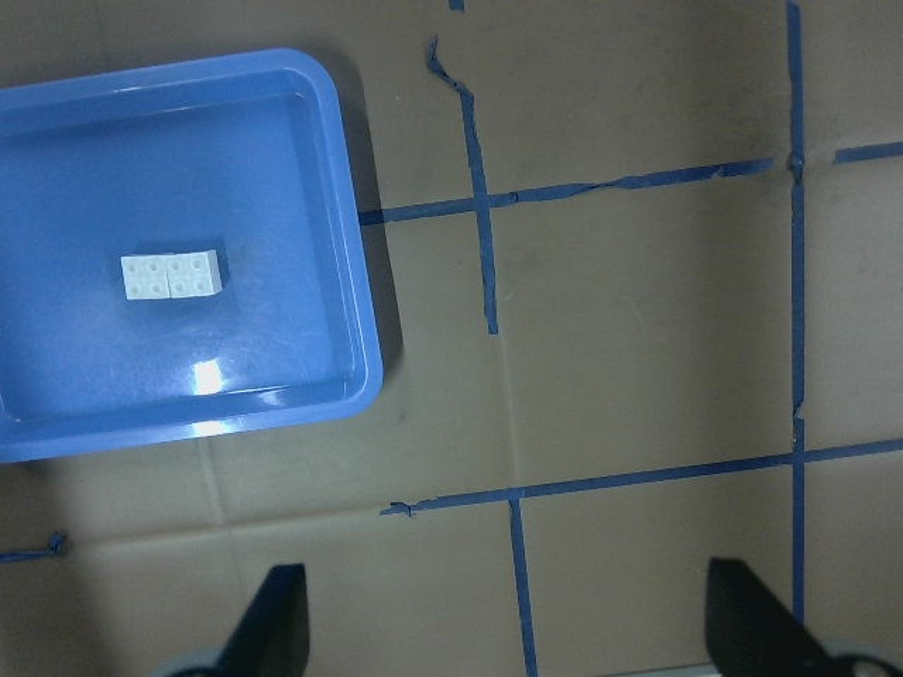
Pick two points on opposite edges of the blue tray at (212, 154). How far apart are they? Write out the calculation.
Physical size ≈ 26.2 cm
Edge pixels: (145, 69), (194, 436)
Size in pixels = √((194 - 145)² + (436 - 69)²) = 370 px
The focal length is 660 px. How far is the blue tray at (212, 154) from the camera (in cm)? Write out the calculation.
Distance from the camera = focal length × physical size / size in pixels = 660 × 26.2 / 370 = 46.7 cm
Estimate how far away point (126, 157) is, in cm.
48.0
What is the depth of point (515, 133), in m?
0.479
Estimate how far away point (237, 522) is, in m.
0.551
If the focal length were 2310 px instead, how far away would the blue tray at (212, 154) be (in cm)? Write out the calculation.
Distance from the camera = focal length × physical size / size in pixels = 2310 × 26.2 / 370 = 163.6 cm
